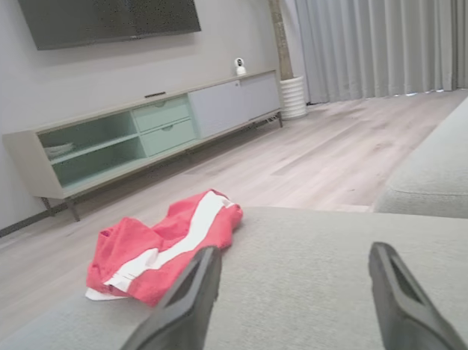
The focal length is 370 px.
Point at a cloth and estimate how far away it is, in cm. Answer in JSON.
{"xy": [144, 254], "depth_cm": 40.6}
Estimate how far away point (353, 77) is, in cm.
384.2
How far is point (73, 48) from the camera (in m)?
2.159
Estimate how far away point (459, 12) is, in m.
3.109
